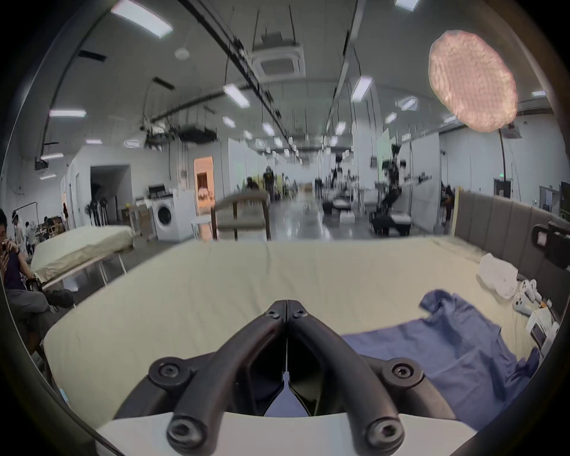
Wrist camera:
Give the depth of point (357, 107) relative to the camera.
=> ~4787 millimetres
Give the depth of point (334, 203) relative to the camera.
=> ~3900 millimetres
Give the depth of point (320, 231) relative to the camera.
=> ~2891 millimetres
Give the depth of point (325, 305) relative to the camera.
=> ~437 millimetres
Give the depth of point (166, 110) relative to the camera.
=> ~4805 millimetres
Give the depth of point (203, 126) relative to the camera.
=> ~5536 millimetres
